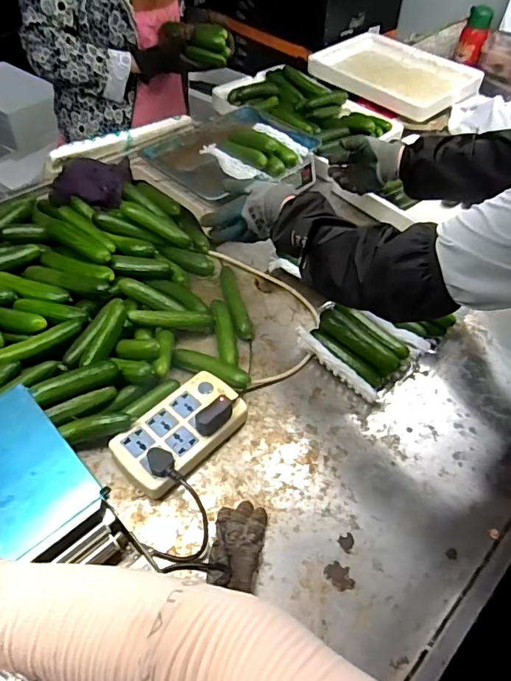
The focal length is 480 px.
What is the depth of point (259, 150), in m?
0.890
